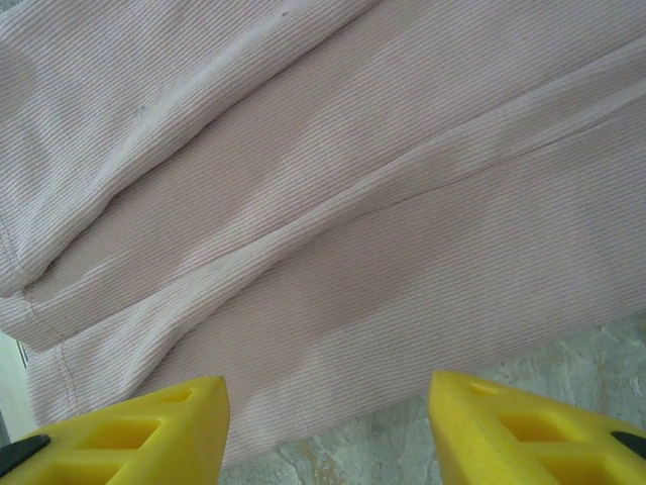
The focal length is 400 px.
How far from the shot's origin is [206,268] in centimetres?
16.0

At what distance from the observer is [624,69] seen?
0.13 metres

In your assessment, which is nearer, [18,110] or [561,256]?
[561,256]

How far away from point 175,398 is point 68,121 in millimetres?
140

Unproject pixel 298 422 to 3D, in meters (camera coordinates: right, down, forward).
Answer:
(-0.011, 0.073, 0.160)

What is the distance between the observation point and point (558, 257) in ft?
0.46

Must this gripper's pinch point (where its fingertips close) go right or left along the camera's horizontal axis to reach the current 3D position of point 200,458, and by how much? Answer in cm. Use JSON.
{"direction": "left", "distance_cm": 2.5}

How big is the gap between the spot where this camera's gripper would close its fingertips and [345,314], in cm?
6.1

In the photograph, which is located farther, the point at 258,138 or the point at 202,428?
the point at 258,138

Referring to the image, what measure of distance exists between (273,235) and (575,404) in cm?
12.9

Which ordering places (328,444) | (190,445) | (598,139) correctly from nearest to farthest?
(190,445) → (598,139) → (328,444)

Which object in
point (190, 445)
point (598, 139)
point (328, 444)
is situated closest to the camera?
point (190, 445)

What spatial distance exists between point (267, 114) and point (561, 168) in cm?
10.8

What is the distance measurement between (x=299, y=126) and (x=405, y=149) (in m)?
0.04

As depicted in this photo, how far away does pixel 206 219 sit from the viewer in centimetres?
15.8

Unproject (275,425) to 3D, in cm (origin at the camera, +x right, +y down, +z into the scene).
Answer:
(-2.0, 7.5, 16.1)

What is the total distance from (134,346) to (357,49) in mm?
151

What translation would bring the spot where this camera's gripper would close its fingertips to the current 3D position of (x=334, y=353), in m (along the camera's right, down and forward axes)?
(0.003, 0.008, 0.062)

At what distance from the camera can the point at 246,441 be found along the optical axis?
0.16 metres

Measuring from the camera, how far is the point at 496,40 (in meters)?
0.14

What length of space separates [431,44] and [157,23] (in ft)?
0.35

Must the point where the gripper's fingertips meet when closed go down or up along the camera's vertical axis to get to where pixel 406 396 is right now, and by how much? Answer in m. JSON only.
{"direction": "down", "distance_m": 0.024}

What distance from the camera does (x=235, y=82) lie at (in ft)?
0.50

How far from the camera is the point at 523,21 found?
135 mm

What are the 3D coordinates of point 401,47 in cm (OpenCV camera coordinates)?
(2.8, -7.1, 14.2)

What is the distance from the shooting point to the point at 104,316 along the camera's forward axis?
16.9 centimetres

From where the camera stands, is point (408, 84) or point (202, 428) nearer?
point (202, 428)
